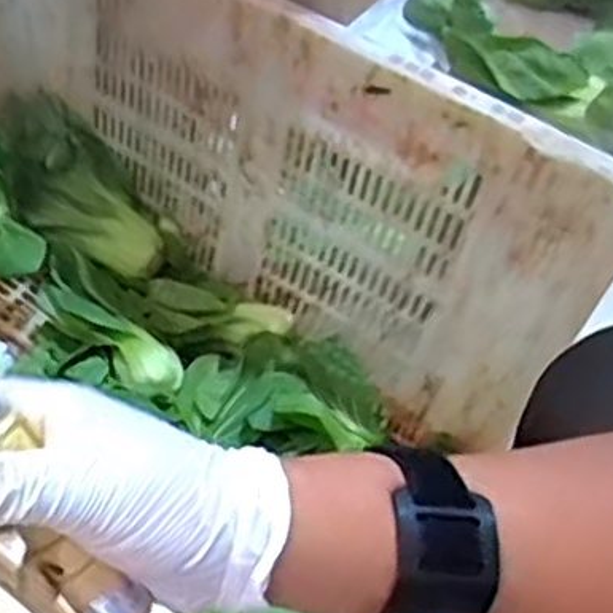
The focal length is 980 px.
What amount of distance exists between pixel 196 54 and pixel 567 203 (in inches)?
13.29

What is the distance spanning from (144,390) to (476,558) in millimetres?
558

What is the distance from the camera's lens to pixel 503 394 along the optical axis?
0.871 m

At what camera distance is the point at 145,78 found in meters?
0.894

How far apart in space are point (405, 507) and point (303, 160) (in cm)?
53.8

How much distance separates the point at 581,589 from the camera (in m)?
0.371

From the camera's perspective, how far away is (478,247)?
0.800 meters

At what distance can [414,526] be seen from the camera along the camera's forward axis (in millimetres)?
341

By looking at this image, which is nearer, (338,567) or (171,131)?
(338,567)

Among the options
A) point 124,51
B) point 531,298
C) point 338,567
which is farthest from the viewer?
point 124,51

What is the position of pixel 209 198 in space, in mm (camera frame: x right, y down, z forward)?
(-96, -107, 954)

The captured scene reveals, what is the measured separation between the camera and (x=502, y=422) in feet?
2.915

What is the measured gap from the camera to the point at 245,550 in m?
0.322

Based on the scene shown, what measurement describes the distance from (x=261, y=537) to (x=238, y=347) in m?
0.616

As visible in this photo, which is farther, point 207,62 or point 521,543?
point 207,62

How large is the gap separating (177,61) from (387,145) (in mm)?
214

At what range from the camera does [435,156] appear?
0.767 meters

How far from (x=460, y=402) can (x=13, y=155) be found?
492mm

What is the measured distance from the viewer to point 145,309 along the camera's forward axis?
3.060 feet

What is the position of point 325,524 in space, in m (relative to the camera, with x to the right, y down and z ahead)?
(0.005, 0.071, 0.332)

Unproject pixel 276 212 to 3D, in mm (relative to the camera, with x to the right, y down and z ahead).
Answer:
(-29, -89, 916)

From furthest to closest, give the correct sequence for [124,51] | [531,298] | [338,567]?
1. [124,51]
2. [531,298]
3. [338,567]
